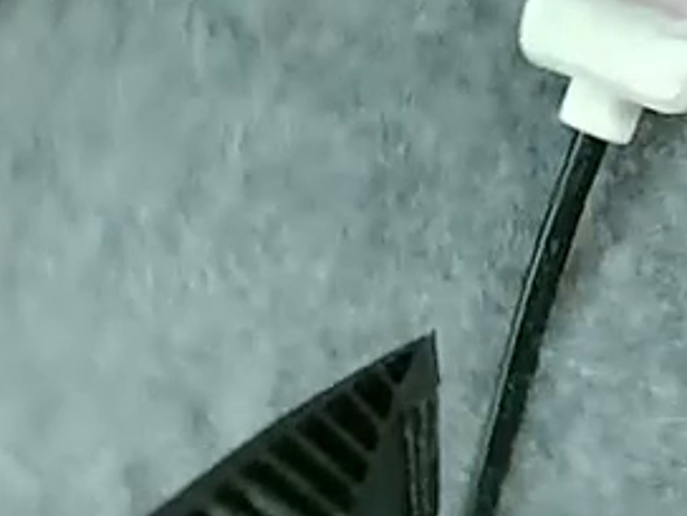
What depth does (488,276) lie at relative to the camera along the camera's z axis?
0.183 meters

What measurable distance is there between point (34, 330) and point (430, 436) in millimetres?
125

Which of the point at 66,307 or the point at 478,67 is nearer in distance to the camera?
the point at 478,67

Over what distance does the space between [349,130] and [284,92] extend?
0.046ft

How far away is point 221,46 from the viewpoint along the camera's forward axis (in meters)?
0.202

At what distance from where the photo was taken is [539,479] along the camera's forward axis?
18.3 centimetres

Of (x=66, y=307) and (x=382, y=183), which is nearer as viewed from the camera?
(x=382, y=183)

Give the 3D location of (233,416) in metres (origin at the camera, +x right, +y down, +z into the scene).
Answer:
(-0.019, 0.028, 0.209)

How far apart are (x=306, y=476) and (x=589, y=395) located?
0.081 metres

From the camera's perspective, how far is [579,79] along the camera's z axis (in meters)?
0.157

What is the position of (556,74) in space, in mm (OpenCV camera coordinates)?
(33, -28, 174)

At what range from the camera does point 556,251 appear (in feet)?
0.577

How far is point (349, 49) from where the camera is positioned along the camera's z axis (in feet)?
0.625

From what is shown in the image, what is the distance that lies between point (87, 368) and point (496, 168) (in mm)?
90

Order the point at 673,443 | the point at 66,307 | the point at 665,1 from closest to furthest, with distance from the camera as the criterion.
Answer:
the point at 665,1 < the point at 673,443 < the point at 66,307

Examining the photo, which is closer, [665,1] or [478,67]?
[665,1]

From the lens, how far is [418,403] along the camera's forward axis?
0.121 m

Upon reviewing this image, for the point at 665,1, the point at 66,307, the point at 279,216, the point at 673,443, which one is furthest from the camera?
the point at 66,307

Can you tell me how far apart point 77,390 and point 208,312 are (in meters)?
0.034

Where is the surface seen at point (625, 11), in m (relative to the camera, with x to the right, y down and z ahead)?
(0.038, -0.033, 0.150)

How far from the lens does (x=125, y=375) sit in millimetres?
219

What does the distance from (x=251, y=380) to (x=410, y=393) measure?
0.290ft

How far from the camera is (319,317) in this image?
0.651 ft
